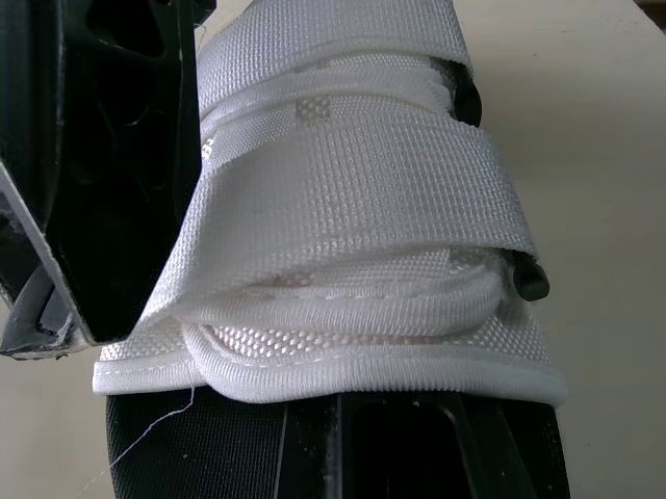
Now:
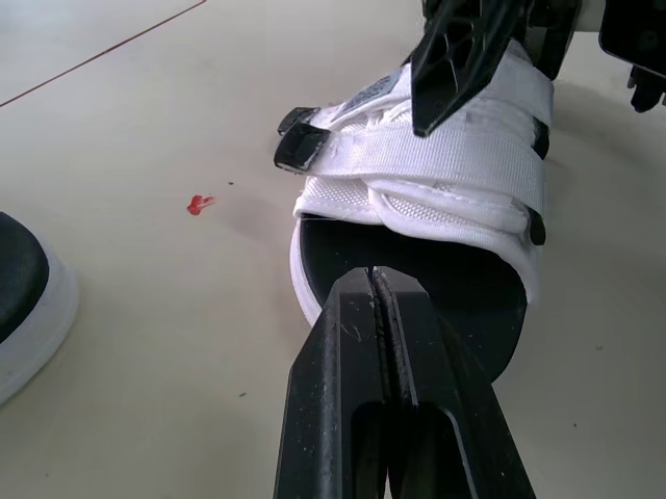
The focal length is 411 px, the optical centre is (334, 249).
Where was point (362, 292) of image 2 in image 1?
on the gripper
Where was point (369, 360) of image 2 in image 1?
on the gripper
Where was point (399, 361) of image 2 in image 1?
on the gripper
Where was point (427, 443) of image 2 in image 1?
on the gripper
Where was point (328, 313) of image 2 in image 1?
on the gripper
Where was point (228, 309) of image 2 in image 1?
out of view
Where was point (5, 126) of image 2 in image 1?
out of view
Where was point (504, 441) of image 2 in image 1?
on the gripper
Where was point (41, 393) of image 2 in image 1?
out of view
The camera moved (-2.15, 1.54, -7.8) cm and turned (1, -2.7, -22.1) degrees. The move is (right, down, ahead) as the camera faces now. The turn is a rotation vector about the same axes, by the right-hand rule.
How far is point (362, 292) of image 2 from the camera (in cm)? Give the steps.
Same point in image 1: it moves with the camera, so can't triangulate
Estimated depth ≈ 7.7 cm
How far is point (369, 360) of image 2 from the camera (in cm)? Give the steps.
Same point in image 1: it moves with the camera, so can't triangulate
Estimated depth ≈ 6.2 cm
